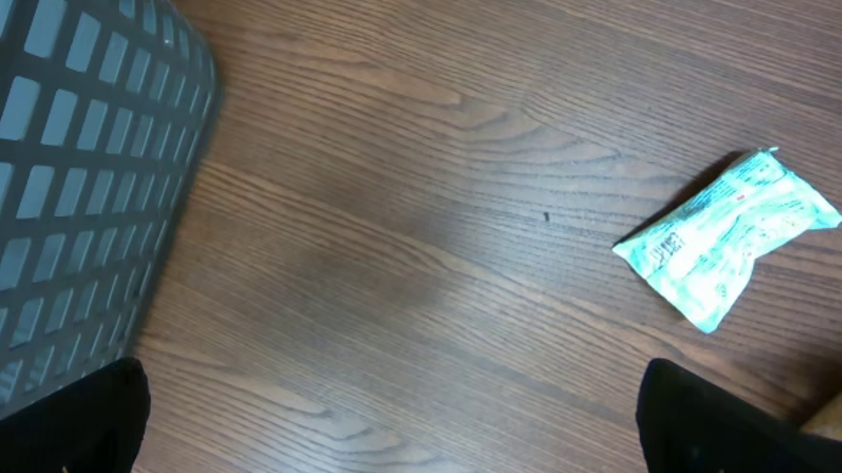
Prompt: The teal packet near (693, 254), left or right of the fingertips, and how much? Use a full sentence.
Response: Measured left/right from the fingertips, the teal packet near (693, 254) sits 0.224 metres to the right.

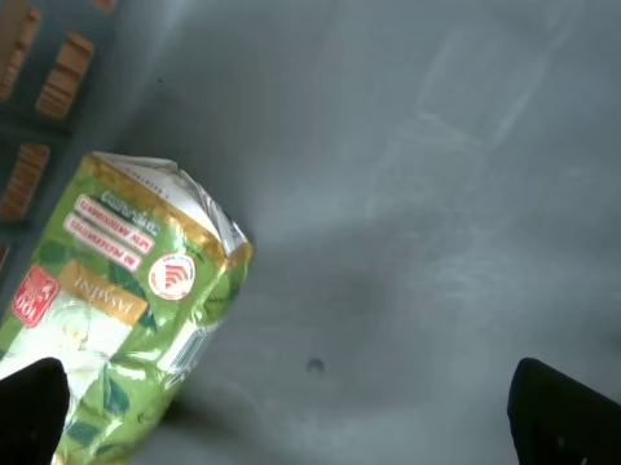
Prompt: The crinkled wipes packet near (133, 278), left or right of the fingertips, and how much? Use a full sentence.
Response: Measured left/right from the fingertips, the crinkled wipes packet near (133, 278) sits 0.041 metres to the left.

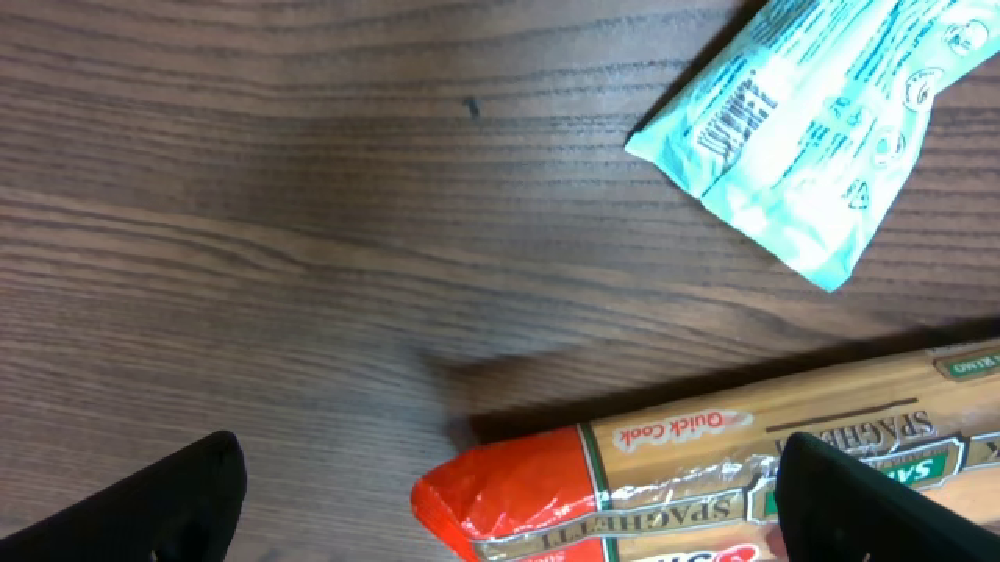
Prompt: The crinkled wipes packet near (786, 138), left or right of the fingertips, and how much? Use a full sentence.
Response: Measured left/right from the fingertips, the crinkled wipes packet near (786, 138) sits 0.090 metres to the right.

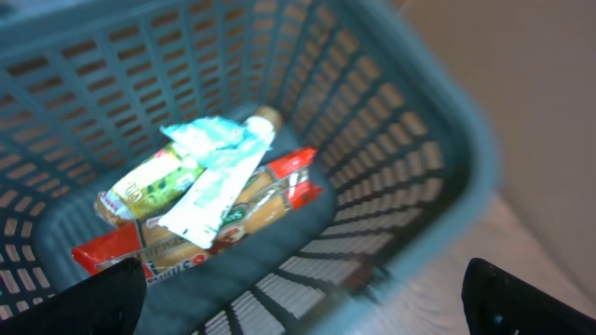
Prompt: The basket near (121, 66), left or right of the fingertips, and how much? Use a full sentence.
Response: Measured left/right from the fingertips, the basket near (121, 66) sits 0.162 metres to the left.

